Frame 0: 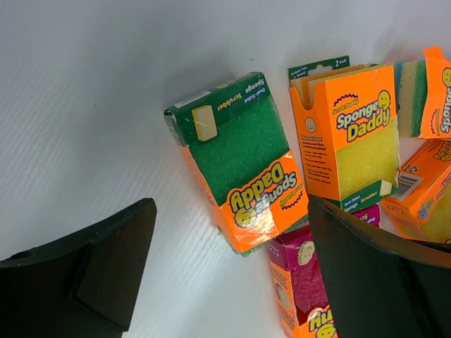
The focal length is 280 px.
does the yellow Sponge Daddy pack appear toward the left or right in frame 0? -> right
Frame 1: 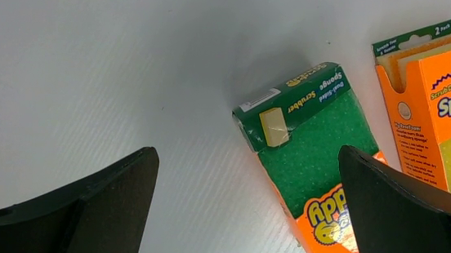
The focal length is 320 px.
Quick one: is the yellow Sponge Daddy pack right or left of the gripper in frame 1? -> right
